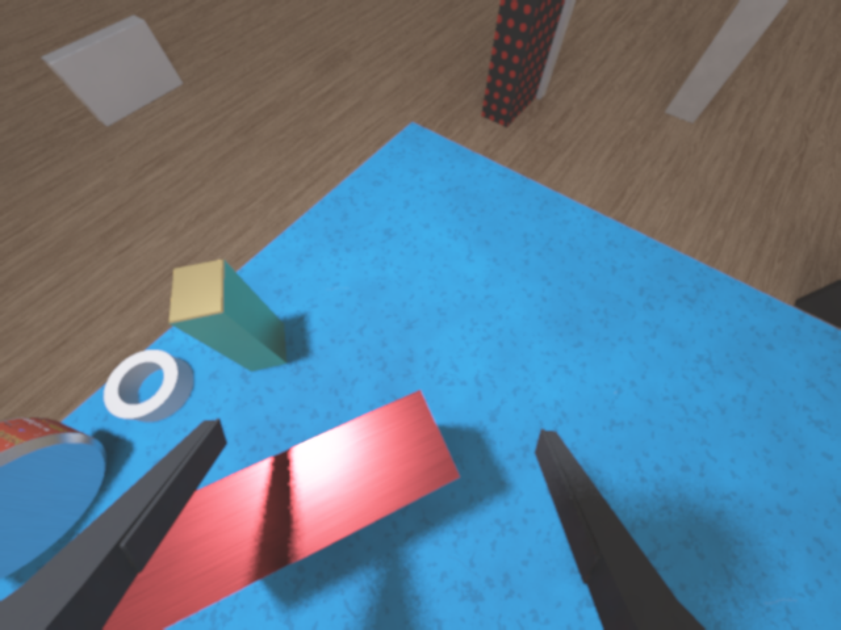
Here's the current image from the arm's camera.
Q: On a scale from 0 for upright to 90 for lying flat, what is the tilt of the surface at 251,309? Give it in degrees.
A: Roughly 0 degrees
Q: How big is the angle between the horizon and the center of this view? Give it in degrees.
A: Roughly 64 degrees
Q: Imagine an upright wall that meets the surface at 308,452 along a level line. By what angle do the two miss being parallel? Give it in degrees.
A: Roughly 90 degrees
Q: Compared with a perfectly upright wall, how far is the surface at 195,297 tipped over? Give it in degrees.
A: Roughly 90 degrees
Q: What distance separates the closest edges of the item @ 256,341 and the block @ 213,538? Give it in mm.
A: Roughly 85 millimetres
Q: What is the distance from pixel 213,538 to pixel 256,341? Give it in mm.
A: Roughly 121 millimetres
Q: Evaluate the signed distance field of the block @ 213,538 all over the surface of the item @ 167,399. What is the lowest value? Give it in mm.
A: Roughly 90 millimetres
